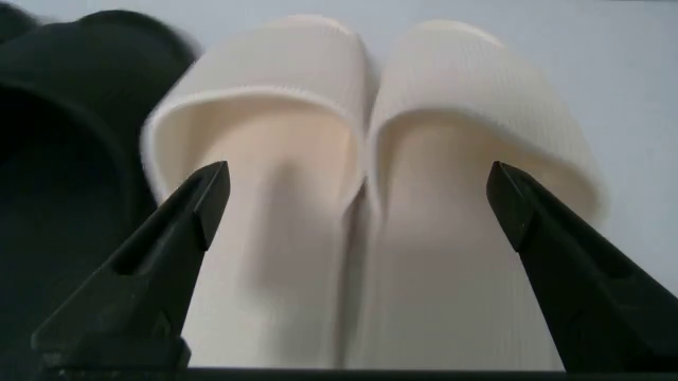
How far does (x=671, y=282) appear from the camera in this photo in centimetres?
18.1

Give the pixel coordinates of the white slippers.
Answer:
(275, 86)
